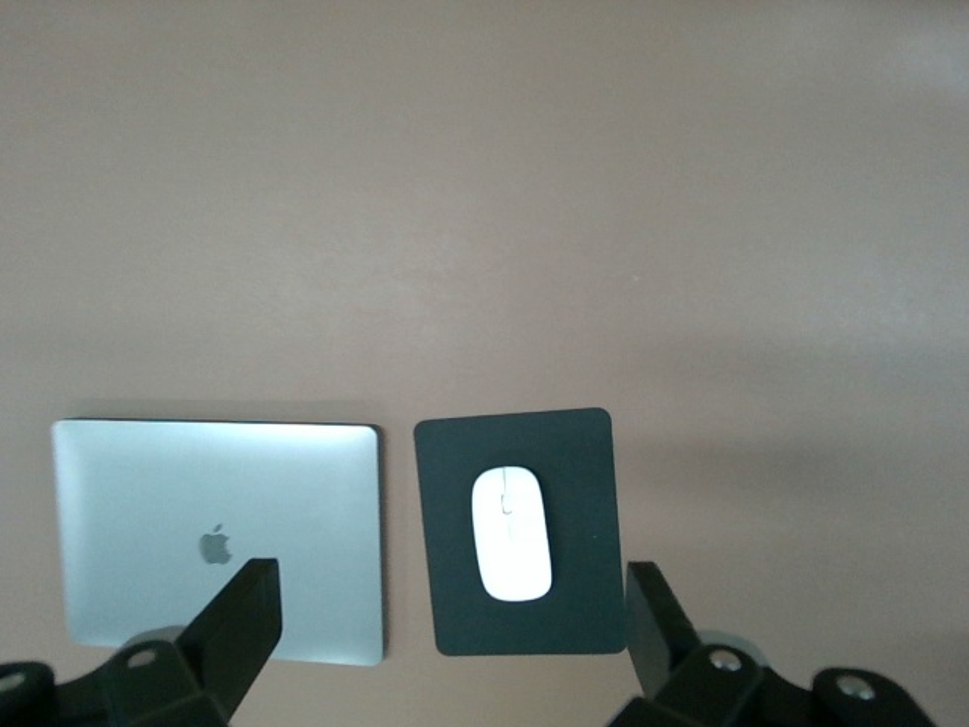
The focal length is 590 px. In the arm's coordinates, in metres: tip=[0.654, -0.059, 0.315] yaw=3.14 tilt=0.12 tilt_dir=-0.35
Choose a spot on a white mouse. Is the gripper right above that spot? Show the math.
White mouse: at (506, 496)
Going straight down, the gripper lands at: (522, 426)
Offset right in the image ≈ -0.012 m
Offset up in the image ≈ -0.053 m
Image right, in the arm's axes = (cos(yaw), sin(yaw)) = (cos(3.14), sin(3.14)) = (-1.000, 0.002)
Image up, in the arm's axes = (-sin(yaw), cos(yaw)) = (-0.002, -1.000)
Move = offset right × image right + offset up × image up = -0.012 × (-1.000, 0.002) + (-0.053) × (-0.002, -1.000) = (0.012, 0.053) m
Target = tip + move = (0.654, -0.059) + (0.012, 0.053) = (0.666, -0.006) m
Distance to move = √(0.012² + 0.053²) = 0.054 m
Lined up (within 0.02 m)? 0.054 ≥ 0.02, so no
